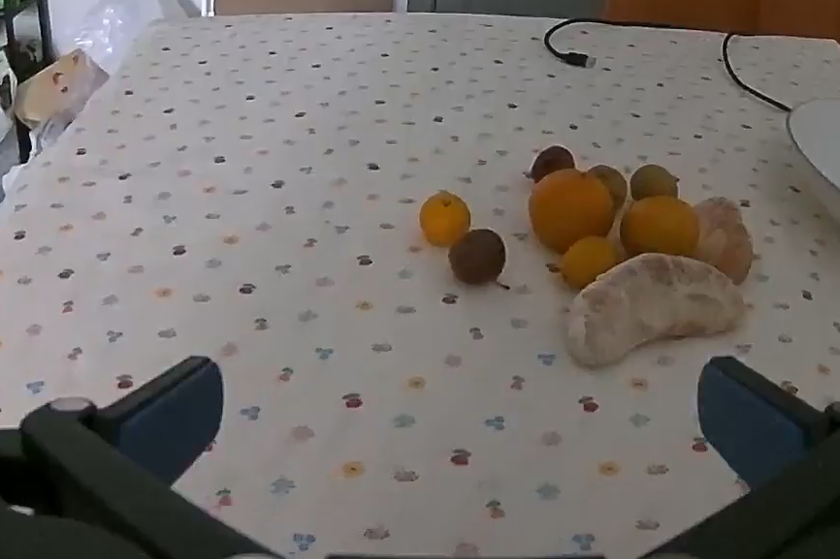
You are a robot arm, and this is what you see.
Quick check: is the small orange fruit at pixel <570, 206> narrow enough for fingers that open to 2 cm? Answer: No.
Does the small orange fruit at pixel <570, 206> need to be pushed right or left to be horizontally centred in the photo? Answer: Left.
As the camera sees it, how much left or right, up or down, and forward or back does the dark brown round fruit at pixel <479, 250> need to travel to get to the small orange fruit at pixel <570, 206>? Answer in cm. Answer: 4.4 cm right, 1.9 cm up and 2.3 cm forward.
